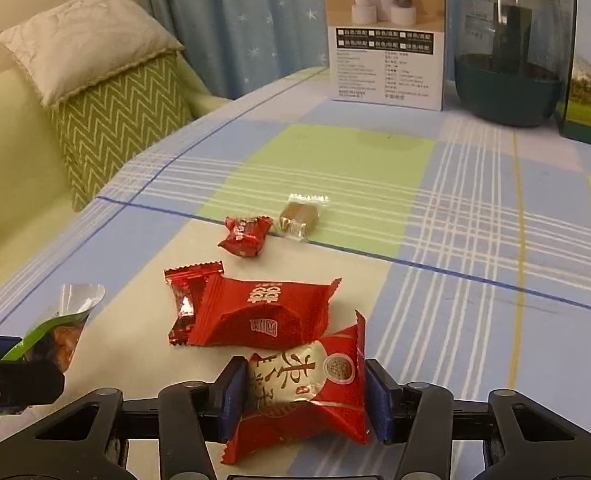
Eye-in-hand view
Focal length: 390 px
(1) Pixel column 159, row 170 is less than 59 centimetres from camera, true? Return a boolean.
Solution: true
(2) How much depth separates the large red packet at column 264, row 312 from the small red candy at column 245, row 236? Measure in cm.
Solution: around 6.2 centimetres
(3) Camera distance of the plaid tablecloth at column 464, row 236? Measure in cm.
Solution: around 23.4 centimetres
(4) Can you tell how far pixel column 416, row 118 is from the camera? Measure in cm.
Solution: around 39.4 centimetres
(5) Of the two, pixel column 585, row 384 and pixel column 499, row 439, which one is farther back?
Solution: pixel column 585, row 384
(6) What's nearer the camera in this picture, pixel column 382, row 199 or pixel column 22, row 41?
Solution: pixel column 382, row 199
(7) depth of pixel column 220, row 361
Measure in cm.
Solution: around 18.2 centimetres
